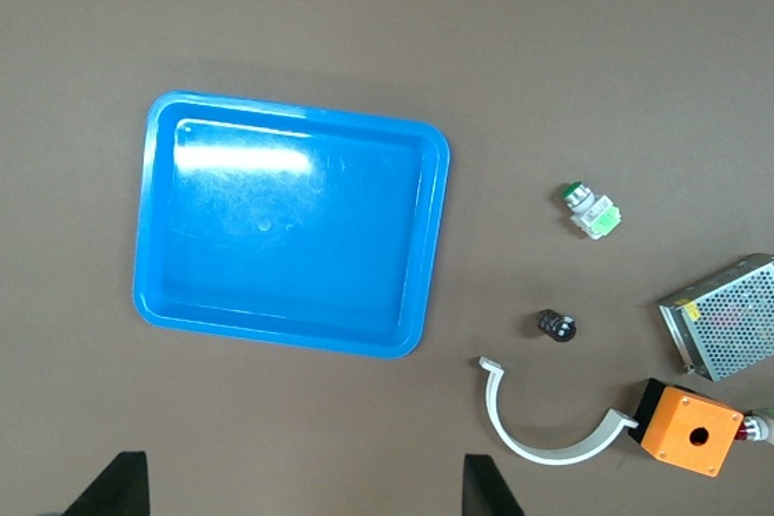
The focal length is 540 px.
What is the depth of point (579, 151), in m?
0.602
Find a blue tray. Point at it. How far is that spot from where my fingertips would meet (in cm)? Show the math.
Where the fingertips would meet: at (305, 485), depth: about 16.4 cm
Blue tray: at (289, 217), depth: about 61.9 cm
Forward = object depth - fingertip depth = 61.9 - 16.4 = 45.5 cm
Right of the fingertips: about -4.6 cm
Down from the fingertips: about -13.7 cm
Distance = sqrt(forward^2 + right^2 + down^2) = sqrt(45.5^2 + (-4.6)^2 + (-13.7)^2) = 47.7 cm
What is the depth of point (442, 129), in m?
0.602
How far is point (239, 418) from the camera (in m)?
0.654
